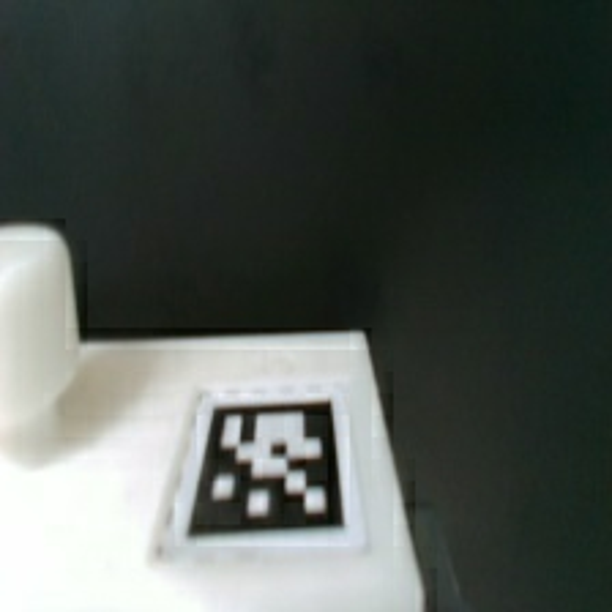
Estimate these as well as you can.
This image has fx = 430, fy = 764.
Operator: Nearer to camera: point (23, 25), or point (430, 416)?
Robot: point (23, 25)
Operator: If I'm looking through this camera, how far away is point (504, 318)?
Robot: 108 mm
Operator: If I'm looking through this camera, how far away is point (550, 277)?
Robot: 107 mm
Operator: At what distance from the camera does point (424, 45) appear?
Robot: 96 mm
Operator: If you stretched a string from point (424, 45) straight to point (222, 178), how long would it be?
Robot: 48 mm
